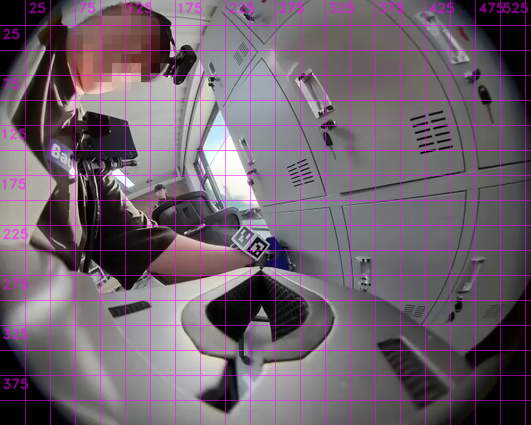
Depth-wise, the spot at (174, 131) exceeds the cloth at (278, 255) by 160.7 cm.
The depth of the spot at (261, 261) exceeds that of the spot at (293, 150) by 9.4 cm.
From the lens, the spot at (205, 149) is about 273.5 cm away.
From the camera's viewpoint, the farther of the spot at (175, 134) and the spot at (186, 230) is the spot at (175, 134).
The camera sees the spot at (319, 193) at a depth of 29.8 cm.
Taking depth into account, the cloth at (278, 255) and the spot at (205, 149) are 318.6 cm apart.
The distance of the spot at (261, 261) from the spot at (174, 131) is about 313.4 cm.
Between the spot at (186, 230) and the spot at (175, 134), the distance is 295.0 cm.
